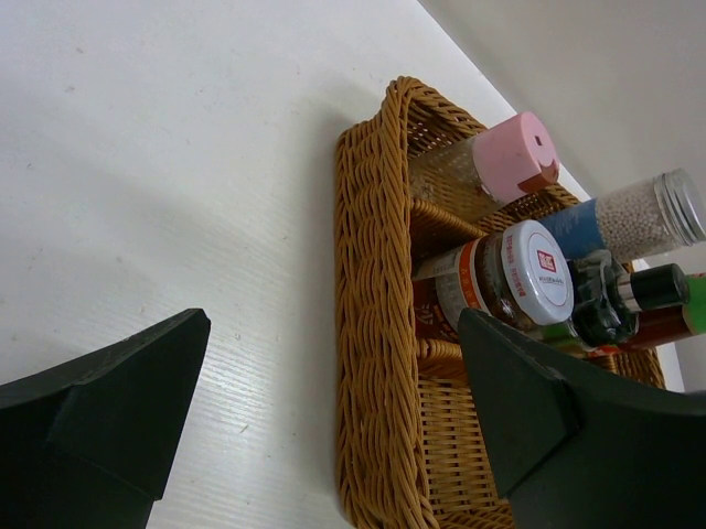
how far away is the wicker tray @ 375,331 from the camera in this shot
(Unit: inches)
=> 9.1 inches
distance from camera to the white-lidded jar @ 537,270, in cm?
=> 23.6 centimetres
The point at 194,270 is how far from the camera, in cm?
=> 21.8 centimetres
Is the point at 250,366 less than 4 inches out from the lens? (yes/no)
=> no
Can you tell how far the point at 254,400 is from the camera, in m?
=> 0.218 metres
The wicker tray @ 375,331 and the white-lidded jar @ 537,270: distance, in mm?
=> 96 millimetres
